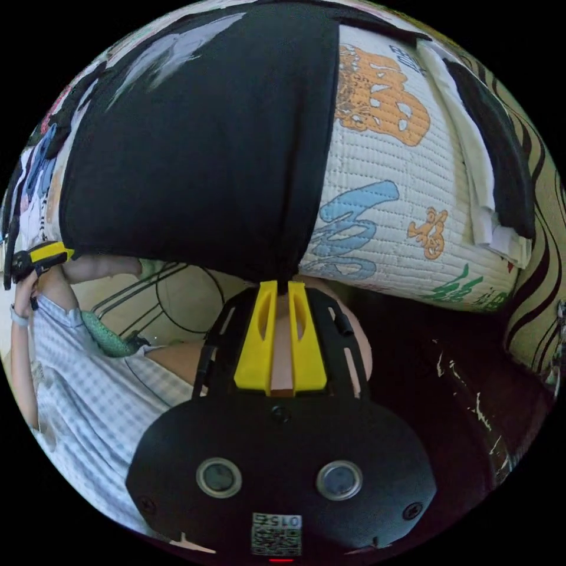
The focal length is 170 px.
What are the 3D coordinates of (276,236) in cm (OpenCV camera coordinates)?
(-0.6, -4.6, 14.2)

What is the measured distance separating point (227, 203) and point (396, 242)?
15.7 centimetres

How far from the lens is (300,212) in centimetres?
12.6

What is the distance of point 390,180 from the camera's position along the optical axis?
0.107 meters

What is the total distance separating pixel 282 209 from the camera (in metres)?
0.127

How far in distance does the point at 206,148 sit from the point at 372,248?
17.5 centimetres

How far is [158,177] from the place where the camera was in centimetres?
11.3

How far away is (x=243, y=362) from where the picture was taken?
0.216 ft

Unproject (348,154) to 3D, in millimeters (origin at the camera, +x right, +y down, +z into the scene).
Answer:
(53, -108, 102)

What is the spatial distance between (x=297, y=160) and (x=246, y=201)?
53mm

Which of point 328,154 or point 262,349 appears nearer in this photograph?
point 262,349

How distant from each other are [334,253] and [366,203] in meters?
0.055

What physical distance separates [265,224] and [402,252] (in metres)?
0.135

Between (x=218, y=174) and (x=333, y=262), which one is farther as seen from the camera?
(x=333, y=262)

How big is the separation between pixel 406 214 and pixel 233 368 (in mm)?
176

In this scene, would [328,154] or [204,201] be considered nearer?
[328,154]

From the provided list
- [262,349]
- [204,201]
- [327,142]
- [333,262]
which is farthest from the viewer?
[333,262]

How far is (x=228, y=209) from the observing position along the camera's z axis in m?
0.129

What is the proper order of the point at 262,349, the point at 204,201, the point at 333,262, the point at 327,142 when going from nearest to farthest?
1. the point at 262,349
2. the point at 327,142
3. the point at 204,201
4. the point at 333,262

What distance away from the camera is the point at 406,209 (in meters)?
0.116

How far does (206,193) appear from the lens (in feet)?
0.400

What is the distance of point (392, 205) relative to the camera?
0.116 meters

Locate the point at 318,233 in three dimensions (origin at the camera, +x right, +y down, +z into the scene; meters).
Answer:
(0.030, -0.047, 0.136)
